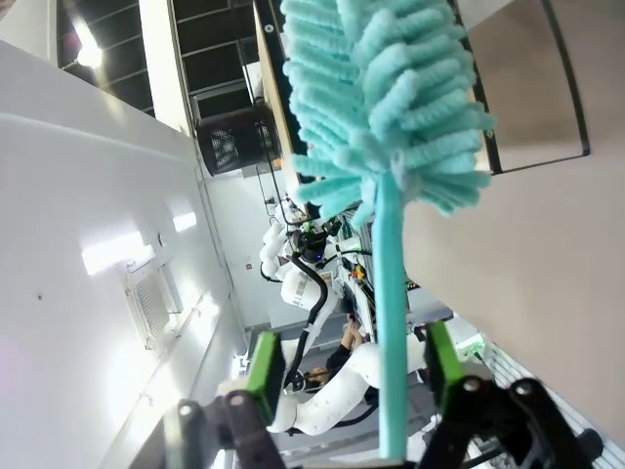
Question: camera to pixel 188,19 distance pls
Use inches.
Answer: 192.1

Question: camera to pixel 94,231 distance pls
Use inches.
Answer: 87.3

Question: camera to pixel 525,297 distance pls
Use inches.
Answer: 19.9

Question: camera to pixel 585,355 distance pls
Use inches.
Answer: 14.4

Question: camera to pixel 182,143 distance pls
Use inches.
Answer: 193.3

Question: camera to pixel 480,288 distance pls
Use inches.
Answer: 25.9

